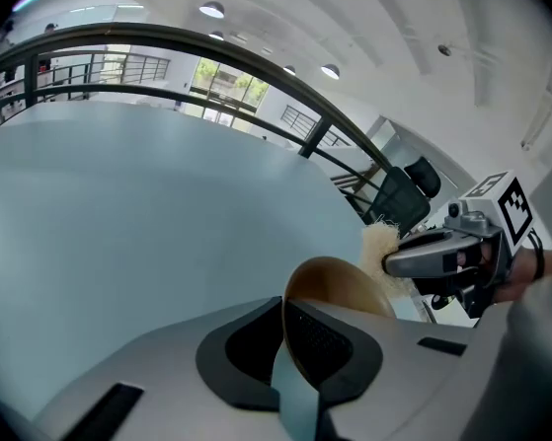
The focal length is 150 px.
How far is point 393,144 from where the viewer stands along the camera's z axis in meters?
3.882

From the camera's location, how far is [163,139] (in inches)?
9.96

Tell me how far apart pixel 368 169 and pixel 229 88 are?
5.927 meters

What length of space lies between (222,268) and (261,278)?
0.046 meters

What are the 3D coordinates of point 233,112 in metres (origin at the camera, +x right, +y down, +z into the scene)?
(-0.178, -0.443, 0.528)

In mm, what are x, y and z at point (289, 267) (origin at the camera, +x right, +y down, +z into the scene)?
(19, 66, 199)

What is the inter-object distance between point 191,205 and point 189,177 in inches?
2.61

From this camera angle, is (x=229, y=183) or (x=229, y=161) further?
(x=229, y=161)

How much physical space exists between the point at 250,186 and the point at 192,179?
10.7 cm

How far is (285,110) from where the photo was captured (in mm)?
5820

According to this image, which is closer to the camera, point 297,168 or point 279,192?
point 279,192

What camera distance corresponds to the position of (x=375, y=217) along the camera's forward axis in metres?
0.726

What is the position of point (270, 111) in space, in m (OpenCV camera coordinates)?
(-0.292, -4.725, 5.660)

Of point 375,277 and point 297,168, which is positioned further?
point 297,168

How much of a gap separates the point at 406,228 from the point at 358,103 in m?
4.587

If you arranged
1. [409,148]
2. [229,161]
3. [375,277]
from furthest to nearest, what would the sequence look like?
[409,148] → [229,161] → [375,277]

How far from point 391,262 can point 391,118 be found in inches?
181.17

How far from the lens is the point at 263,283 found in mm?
165

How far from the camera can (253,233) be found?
211mm

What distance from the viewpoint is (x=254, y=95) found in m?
5.023

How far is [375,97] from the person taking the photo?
2921 millimetres

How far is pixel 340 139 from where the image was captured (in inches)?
160.89

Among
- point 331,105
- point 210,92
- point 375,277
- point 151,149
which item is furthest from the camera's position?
point 210,92
